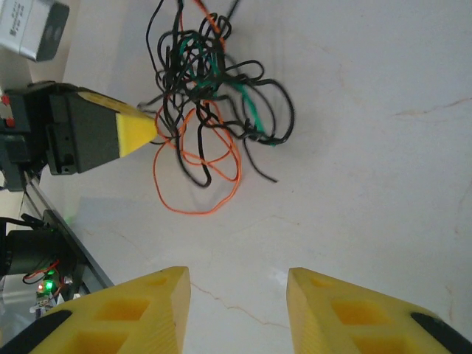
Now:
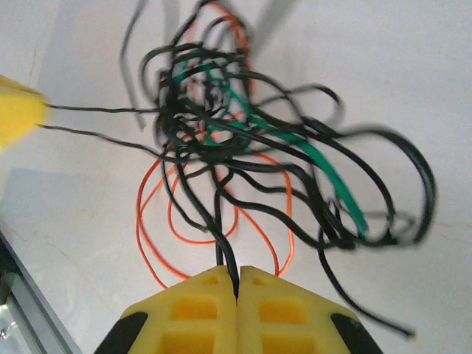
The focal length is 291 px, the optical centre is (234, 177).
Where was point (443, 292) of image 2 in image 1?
[431, 168]
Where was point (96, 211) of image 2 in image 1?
[145, 191]
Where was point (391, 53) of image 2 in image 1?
out of view
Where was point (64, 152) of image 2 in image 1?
hidden
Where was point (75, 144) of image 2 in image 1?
hidden
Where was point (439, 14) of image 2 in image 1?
out of view
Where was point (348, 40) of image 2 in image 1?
out of view
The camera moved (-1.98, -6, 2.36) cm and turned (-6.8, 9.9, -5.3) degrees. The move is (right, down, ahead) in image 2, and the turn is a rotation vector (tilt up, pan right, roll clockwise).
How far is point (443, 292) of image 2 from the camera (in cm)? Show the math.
Same point in image 1: (431, 168)
Lens distortion: small
With the camera's turn undone = (431, 168) rotated by (6.8, -9.9, 5.3) degrees = (367, 150)
Disparity in y = 150 − 292 = -142 px
Pixels from centre = 150 − 177 = -27 px
Depth = (focal length × move down − pixels from centre × move ahead) ÷ disparity = (291 × (-6) − (-27) × 2.36) ÷ (-142) = (-1746 − (-63.72)) ÷ (-142) = -1682.28 ÷ (-142) = 11.8 cm
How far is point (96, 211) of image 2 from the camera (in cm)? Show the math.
Same point in image 1: (145, 191)
Lens distortion: small
With the camera's turn undone = (145, 191) rotated by (6.8, -9.9, 5.3) degrees = (87, 145)
Disparity in y = 145 − 211 = -66 px
Pixels from centre = 145 − 177 = -32 px
Depth = (focal length × move down − pixels from centre × move ahead) ÷ disparity = (291 × (-6) − (-32) × 2.36) ÷ (-66) = (-1746 − (-75.52)) ÷ (-66) = -1670.48 ÷ (-66) = 25.3 cm
